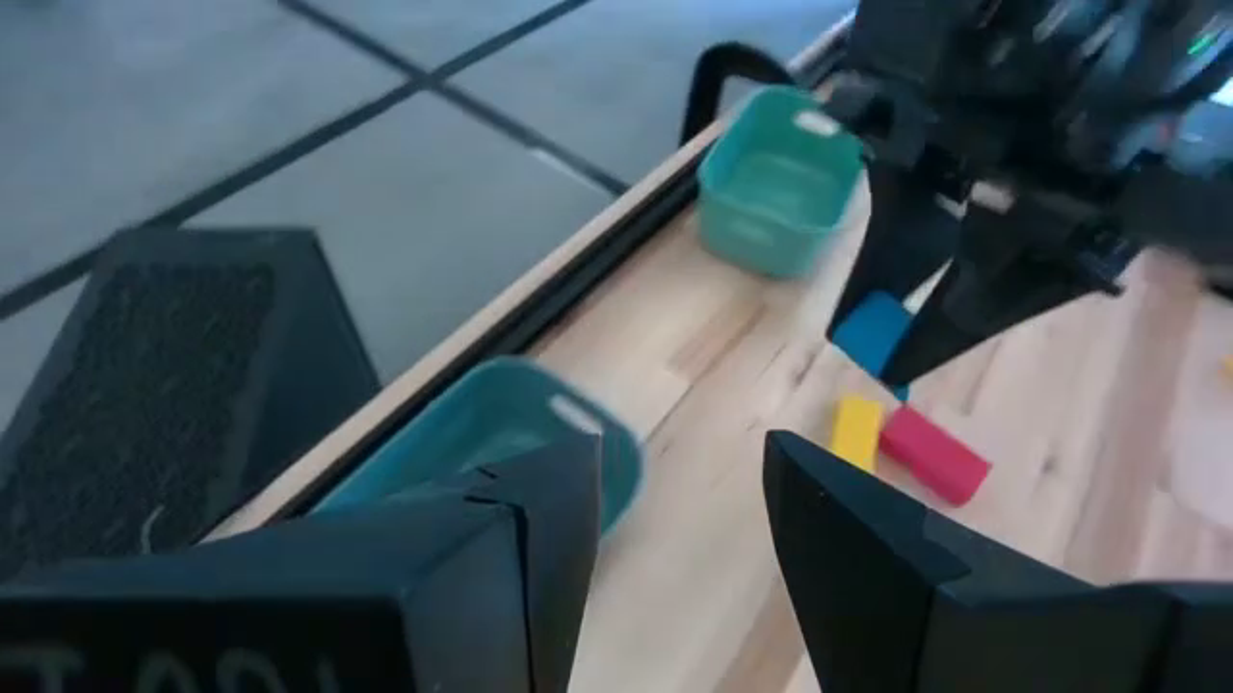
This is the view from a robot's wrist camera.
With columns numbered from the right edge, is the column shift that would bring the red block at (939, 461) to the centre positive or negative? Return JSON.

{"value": "positive"}

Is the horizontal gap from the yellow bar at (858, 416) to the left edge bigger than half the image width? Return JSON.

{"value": "yes"}

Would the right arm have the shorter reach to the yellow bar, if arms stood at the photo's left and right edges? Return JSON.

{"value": "yes"}

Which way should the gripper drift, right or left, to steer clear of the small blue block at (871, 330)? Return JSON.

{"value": "left"}

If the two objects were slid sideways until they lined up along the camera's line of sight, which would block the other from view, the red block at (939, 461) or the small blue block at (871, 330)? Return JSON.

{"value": "the small blue block"}

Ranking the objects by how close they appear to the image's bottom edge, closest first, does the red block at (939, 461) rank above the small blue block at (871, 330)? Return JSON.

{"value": "yes"}

